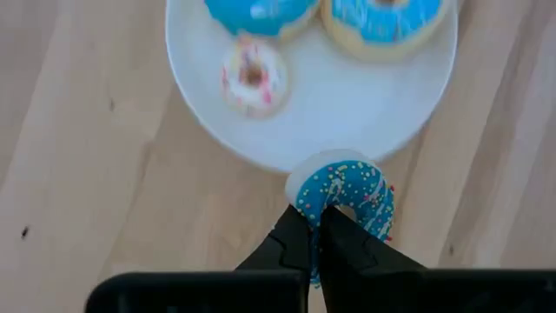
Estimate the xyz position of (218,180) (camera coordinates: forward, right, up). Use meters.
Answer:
(0.215, -0.047, -0.016)

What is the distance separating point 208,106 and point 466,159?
203mm

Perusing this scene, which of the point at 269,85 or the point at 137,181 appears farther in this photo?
the point at 137,181

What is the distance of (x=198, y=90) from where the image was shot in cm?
19.0

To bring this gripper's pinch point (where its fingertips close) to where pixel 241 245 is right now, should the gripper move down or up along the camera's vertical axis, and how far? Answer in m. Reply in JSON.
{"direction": "down", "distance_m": 0.048}

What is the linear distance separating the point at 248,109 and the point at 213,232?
3.86 inches

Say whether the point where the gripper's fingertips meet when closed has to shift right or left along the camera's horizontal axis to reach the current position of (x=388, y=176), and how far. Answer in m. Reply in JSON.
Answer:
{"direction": "right", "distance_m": 0.075}

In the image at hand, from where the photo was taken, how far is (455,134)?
0.728 ft

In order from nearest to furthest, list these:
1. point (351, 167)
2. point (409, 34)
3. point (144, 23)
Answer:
point (351, 167) < point (409, 34) < point (144, 23)

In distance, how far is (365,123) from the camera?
20.7 cm

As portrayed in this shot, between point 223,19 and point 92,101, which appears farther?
point 92,101

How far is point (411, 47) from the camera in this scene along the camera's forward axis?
181 millimetres

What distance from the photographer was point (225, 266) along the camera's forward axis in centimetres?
21.8

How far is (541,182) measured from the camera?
8.92 inches

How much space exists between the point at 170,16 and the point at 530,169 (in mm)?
295

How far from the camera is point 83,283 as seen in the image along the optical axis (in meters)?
0.215

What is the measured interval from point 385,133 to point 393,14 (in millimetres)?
77

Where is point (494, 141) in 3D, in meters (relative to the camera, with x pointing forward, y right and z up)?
(0.224, 0.172, 0.015)

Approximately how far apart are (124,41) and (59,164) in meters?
0.106

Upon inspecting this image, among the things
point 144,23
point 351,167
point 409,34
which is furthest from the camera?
point 144,23

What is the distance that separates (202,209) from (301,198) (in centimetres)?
14.4

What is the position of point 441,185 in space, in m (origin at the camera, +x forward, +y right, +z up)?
(0.223, 0.129, -0.021)

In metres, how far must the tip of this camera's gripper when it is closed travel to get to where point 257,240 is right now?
0.120

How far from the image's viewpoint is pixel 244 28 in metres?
0.176

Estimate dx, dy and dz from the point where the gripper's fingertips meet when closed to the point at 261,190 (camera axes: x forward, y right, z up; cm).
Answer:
(10.7, -2.4, -0.5)

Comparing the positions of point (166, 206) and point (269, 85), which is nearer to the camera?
point (269, 85)

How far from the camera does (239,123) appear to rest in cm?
19.9
